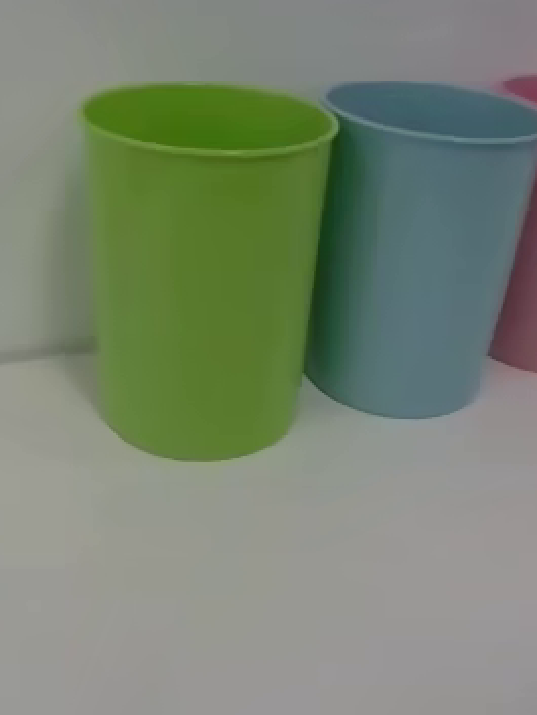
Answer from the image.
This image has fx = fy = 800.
<question>Let me know the depth of the surface at <513, 653>. Use metres.</question>
<answer>0.429 m</answer>
<question>How far does the surface at <302, 553> lie from the point of view of this shot (metres)?</question>
<answer>0.487 m</answer>
<question>From the camera's point of view, is the surface at <463, 622> or the surface at <27, 47> farther away?</question>
<answer>the surface at <27, 47></answer>
<question>What's the z-distance of the surface at <7, 278> from the camera (metres)?</question>
<answer>0.615 m</answer>
<question>Tell me how far into the scene the surface at <173, 713> sits, measured from the camera. Use metres.</question>
<answer>0.389 m</answer>
